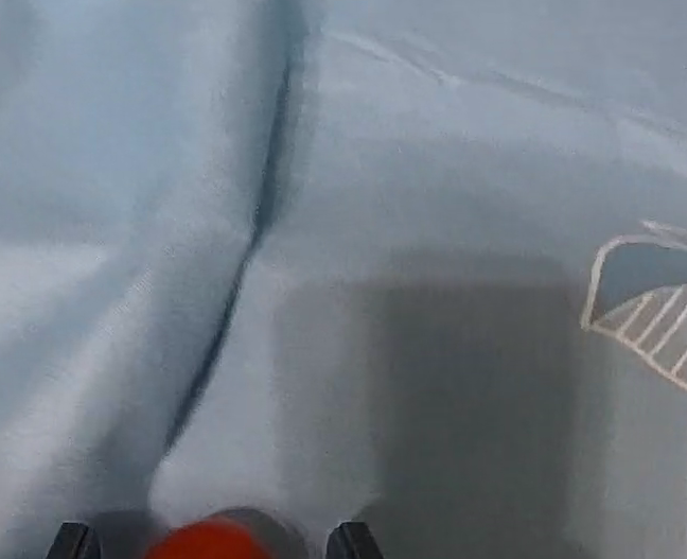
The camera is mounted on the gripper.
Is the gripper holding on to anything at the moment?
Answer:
Something rounded and red-orange sits between its dark tips, but it isn't clear whether they are gripping it.
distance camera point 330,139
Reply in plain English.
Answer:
I'd estimate 7.4 inches.
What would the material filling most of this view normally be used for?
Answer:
Covering things, such as a bed or table
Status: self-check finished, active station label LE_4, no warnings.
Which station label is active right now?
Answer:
LE_4
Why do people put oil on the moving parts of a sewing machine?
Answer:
Oil reduces friction and wear, so the parts move smoothly.
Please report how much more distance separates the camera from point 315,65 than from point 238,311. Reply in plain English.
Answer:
The gap is 3.1 inches.
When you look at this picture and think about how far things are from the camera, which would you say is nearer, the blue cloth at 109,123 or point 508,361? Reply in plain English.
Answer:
Closer: point 508,361
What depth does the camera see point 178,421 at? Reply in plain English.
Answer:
Around 5.2 inches.
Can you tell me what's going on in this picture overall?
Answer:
The camera looks closely at a pale blue-grey cloth with a deep fold running down its left side and a soft, dark shadow across it. Part of a cream, leaf-like outline with stripes shows at the right edge. Two dark gripper tips and a rounded red-orange thing peek in at the bottom.
